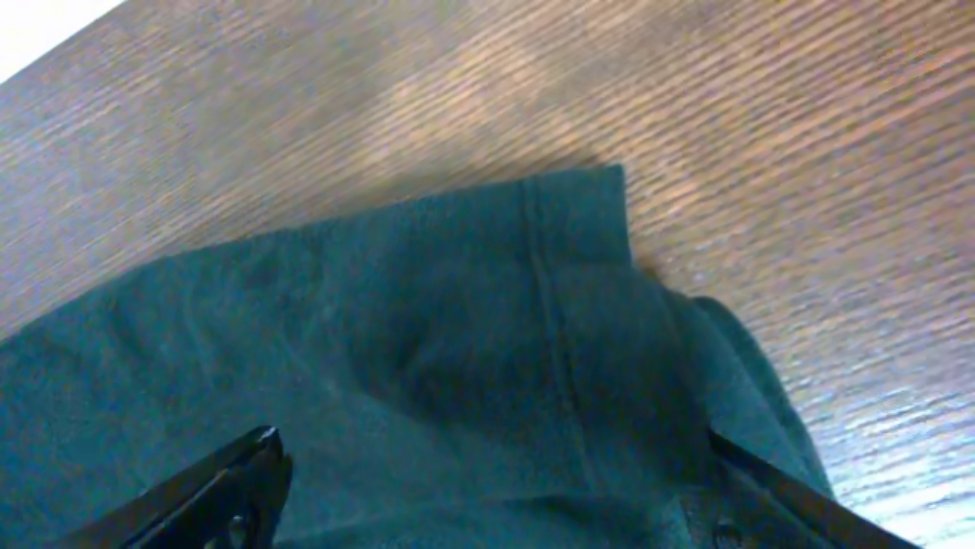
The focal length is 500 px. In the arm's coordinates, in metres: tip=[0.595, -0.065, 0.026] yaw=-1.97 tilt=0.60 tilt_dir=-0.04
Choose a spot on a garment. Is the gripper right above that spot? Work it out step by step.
Garment: at (492, 383)
Going straight down, the gripper lands at: (499, 438)
Error right in the image ≈ -0.002 m
Error up in the image ≈ 0.011 m
Image right, in the arm's axes = (cos(yaw), sin(yaw)) = (cos(-1.97), sin(-1.97)) = (-0.389, -0.921)
Image up, in the arm's axes = (-sin(yaw), cos(yaw)) = (0.921, -0.389)
Move = error right · image right + error up · image up = -0.002 · (-0.389, -0.921) + 0.011 · (0.921, -0.389) = (0.011, -0.002) m
New position = tip + move = (0.595, -0.065) + (0.011, -0.002) = (0.606, -0.067) m
Length of the move = √(0.011² + (-0.002)²) = 0.011 m
Lined up (within 0.02 m)? 0.011 < 0.02, so yes
